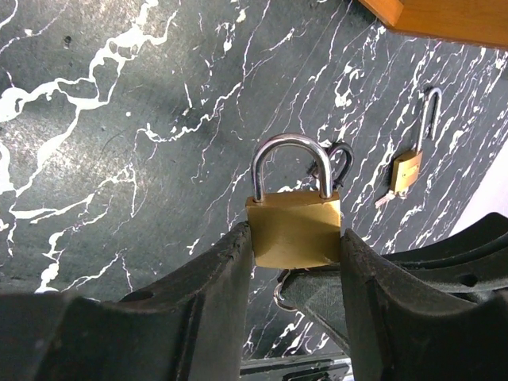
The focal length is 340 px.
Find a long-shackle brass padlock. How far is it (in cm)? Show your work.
Location: (406, 170)
Edge pixels: (395, 193), (440, 89)
Apparent size = √((440 − 395)² + (193 − 89)²) = 113 px
Real size ≈ 14.9 cm
Depth = focal length × real size / apparent size = 340 × 14.9 / 113 = 44.8 cm
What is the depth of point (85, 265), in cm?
23.8
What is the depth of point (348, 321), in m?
0.130
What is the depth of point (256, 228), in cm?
13.9
